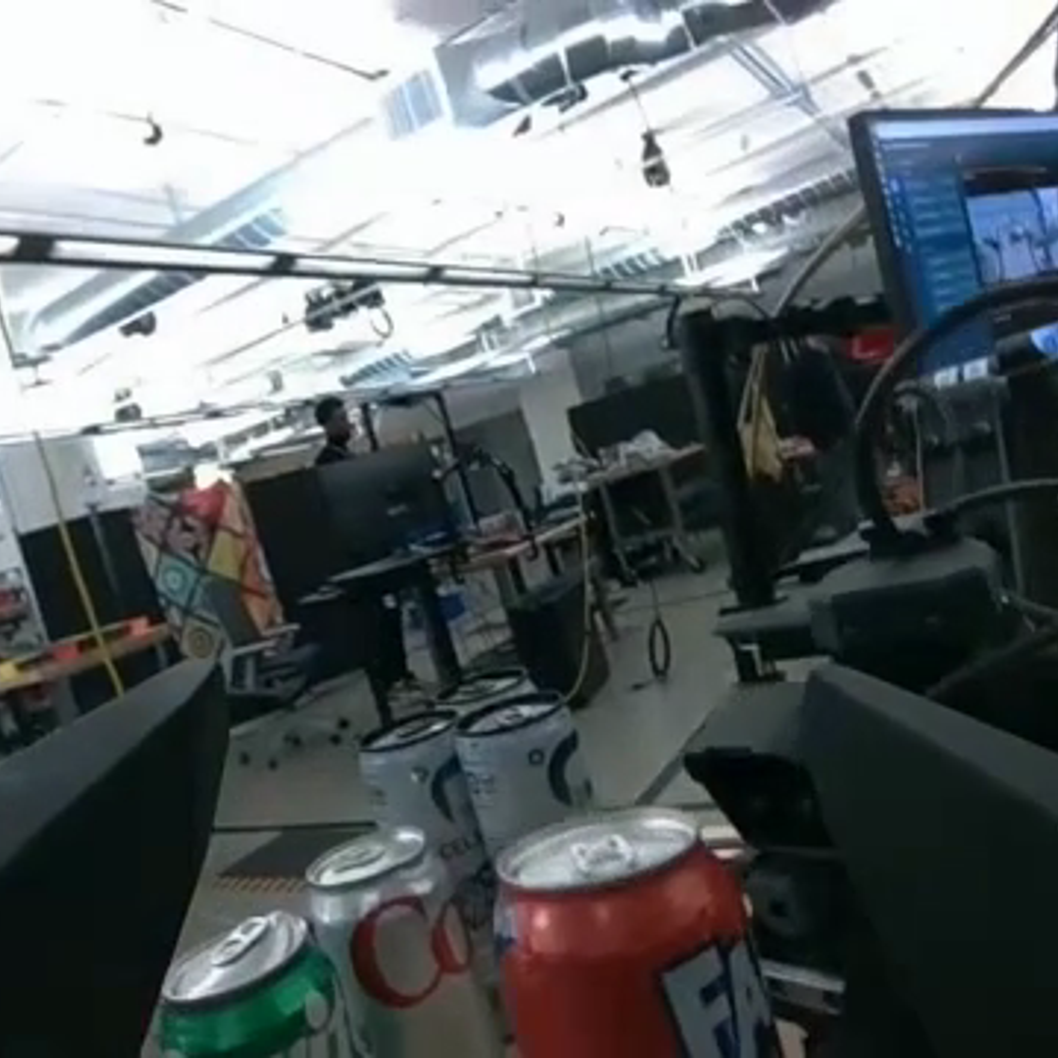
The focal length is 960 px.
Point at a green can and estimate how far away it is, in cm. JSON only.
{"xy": [251, 988], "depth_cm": 32.3}
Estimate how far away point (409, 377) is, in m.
5.35
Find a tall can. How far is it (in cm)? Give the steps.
Pixel: (630, 959)
Edges: (504, 942), (748, 930)
Apparent size = √((748 − 504)² + (942 − 930)²) = 244 px
Actual size ≈ 5.8 cm
Depth = focal length × actual size / apparent size = 960 × 5.8 / 244 = 22.8 cm
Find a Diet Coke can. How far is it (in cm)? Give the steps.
Pixel: (518, 739)
Edges: (471, 789), (581, 757)
Apparent size = √((581 − 471)² + (789 − 757)²) = 115 px
Actual size ≈ 5.2 cm
Depth = focal length × actual size / apparent size = 960 × 5.2 / 115 = 43.4 cm
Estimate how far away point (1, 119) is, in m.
3.42
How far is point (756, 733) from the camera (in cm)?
29.0
